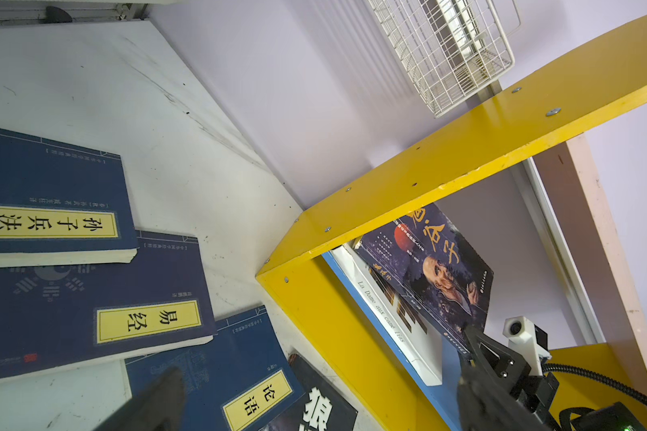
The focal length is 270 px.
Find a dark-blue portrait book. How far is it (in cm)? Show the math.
Location: (50, 318)
Edges: (66, 265), (85, 364)
Size in the image = √((85 − 66)² + (364 − 265)²) = 101 px
Actual size ≈ 8.7 cm
Distance from the camera = focal length × actual size ÷ size in the image = 270 × 8.7 ÷ 101 = 23.3 cm
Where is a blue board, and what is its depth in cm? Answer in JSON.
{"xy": [442, 394], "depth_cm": 46.9}
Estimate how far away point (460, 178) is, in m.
0.261
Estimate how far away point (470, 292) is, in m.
0.394
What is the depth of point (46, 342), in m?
0.223
